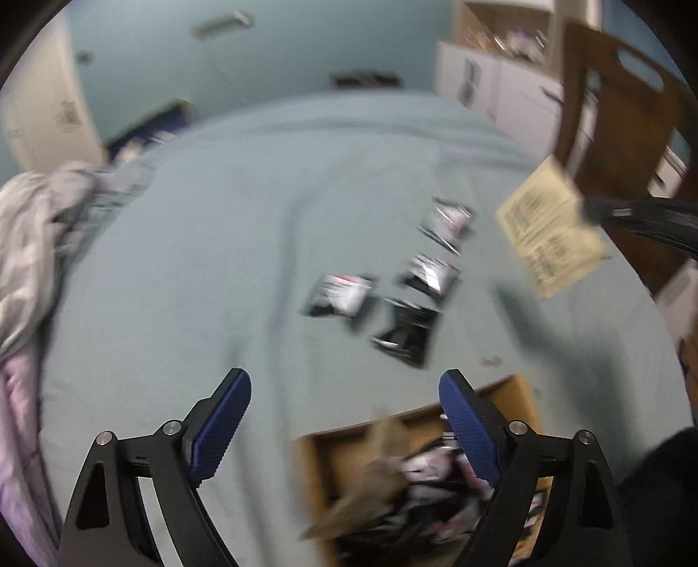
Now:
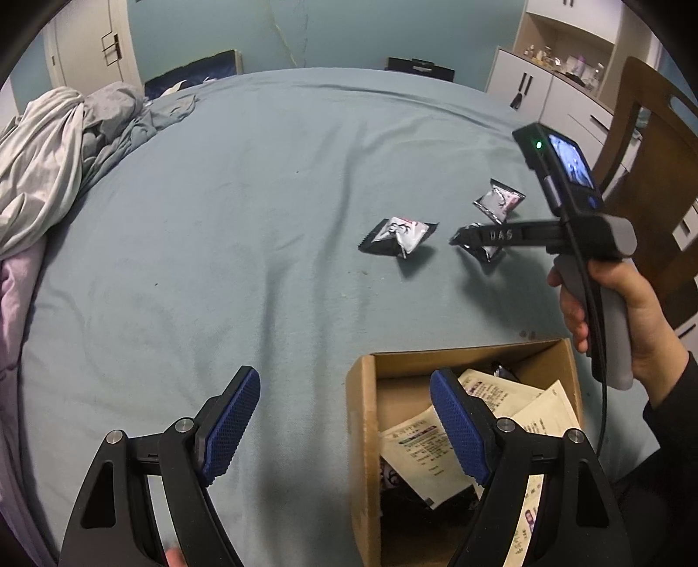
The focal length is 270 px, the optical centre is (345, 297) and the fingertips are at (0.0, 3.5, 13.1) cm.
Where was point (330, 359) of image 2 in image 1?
[289, 424]
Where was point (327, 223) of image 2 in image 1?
[276, 292]
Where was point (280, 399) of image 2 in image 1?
[253, 462]
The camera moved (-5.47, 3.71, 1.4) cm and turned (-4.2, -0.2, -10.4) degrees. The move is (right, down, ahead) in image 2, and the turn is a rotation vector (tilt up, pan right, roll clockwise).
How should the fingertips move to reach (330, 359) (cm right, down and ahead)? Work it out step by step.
Match in image 1: (289, 424)
Lens distortion: too large to triangulate
Estimated depth: about 21.5 cm
Right of the camera = (x - centre x) * depth / focal length = (330 - 345) * 21.5 / 270 = -1.2 cm
Down from the camera = (y - centre y) * depth / focal length = (359 - 297) * 21.5 / 270 = 4.9 cm
From the fingertips = (right, down, depth) - fingertips = (-1.2, 4.9, 21.5) - (0.0, 3.5, 13.1) = (-1.2, 1.4, 8.4) cm
Between the fingers? no
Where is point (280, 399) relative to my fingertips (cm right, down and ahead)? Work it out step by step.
Match in image 1: (253, 462)
Lens distortion: too large to triangulate
Estimated depth: about 19.5 cm
Right of the camera: about -5.1 cm
Down from the camera: about 8.0 cm
From the fingertips = (right, down, depth) - fingertips = (-5.1, 8.0, 19.5) - (0.0, 3.5, 13.1) = (-5.1, 4.5, 6.4) cm
Between the fingers? no
